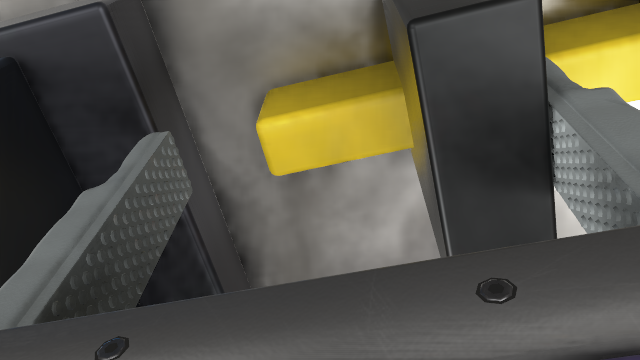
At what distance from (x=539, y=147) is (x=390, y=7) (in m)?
0.070

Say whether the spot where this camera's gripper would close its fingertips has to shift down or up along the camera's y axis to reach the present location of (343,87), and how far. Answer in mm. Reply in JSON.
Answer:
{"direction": "up", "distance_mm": 21}

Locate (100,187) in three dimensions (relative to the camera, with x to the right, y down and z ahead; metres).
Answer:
(-0.061, 0.002, 0.154)

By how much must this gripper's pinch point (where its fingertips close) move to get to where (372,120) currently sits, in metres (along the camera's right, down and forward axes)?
(0.014, -0.006, 0.031)

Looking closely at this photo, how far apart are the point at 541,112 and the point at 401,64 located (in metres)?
0.061

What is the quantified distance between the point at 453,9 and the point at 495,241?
6.3cm

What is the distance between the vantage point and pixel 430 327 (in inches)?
2.53

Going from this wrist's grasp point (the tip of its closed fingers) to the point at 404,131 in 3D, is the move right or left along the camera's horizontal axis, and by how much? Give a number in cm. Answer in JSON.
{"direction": "right", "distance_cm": 2.7}

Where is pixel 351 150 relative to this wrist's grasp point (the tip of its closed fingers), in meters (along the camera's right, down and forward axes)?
(0.006, 0.005, 0.037)

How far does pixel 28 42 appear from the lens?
0.688ft

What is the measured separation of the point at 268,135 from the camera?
220 millimetres

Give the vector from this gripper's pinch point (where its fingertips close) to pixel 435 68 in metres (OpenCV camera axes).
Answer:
(0.020, -0.009, -0.056)

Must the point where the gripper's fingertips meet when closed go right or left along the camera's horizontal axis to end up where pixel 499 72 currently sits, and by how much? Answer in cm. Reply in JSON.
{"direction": "right", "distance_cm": 3.5}

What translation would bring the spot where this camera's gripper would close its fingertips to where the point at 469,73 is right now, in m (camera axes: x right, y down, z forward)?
(0.028, -0.008, -0.056)

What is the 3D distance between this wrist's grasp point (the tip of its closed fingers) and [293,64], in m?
0.078

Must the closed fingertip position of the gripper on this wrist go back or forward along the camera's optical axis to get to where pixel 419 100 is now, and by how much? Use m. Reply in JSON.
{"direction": "back", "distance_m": 0.051}

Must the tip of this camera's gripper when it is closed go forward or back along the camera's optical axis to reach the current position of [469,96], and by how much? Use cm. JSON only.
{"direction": "back", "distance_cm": 5.3}

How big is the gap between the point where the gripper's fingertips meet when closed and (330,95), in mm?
44

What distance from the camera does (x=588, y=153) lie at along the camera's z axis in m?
0.114

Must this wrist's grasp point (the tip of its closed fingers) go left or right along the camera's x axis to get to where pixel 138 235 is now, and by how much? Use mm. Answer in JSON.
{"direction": "left", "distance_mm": 56}
